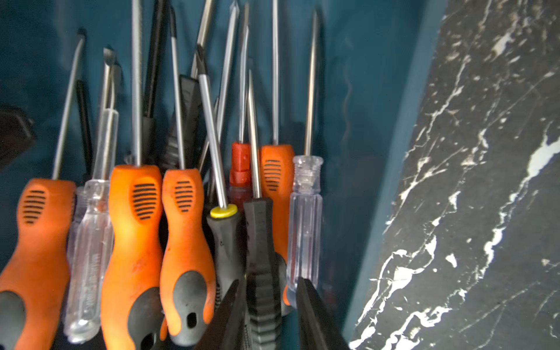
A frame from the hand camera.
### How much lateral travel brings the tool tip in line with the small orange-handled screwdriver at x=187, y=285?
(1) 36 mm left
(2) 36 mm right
1

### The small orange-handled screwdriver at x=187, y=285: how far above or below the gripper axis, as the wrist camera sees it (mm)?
13 mm up

